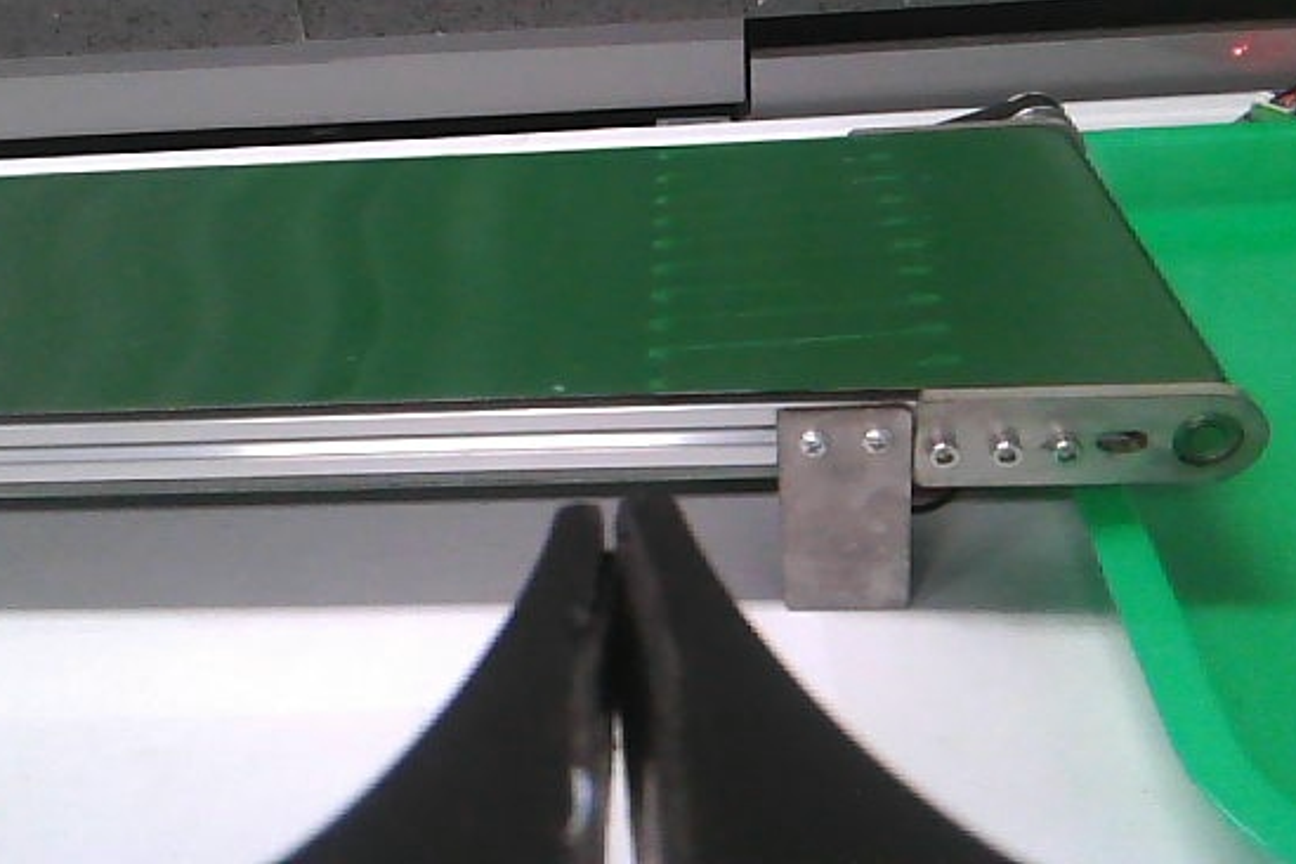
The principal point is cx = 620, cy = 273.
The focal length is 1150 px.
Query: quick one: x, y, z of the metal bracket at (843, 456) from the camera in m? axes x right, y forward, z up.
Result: (0.056, 0.289, -0.046)
